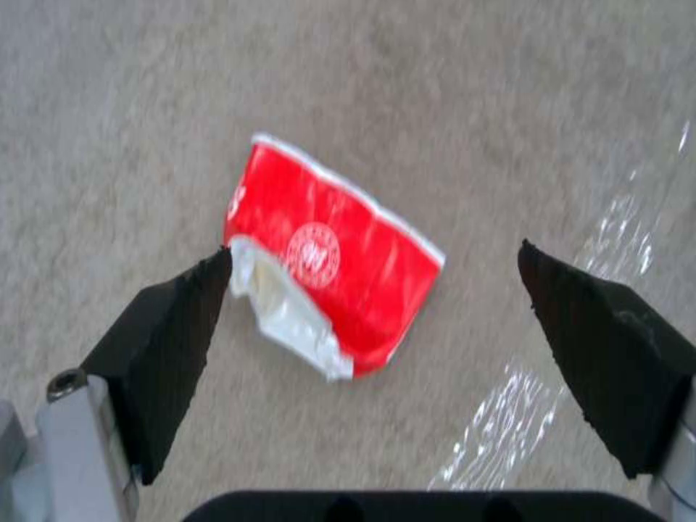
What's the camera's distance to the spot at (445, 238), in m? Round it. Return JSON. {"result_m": 0.27}
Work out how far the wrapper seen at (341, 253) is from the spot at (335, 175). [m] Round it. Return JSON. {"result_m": 0.05}
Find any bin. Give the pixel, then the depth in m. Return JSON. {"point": null, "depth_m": null}
